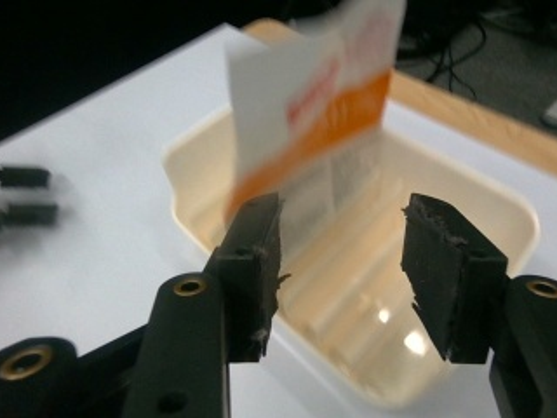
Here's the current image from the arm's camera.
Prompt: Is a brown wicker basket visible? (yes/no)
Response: No.

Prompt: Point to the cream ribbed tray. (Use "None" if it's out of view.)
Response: column 495, row 204

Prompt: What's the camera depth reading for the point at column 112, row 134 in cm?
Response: 46.0

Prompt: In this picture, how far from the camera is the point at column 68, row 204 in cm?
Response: 39.8

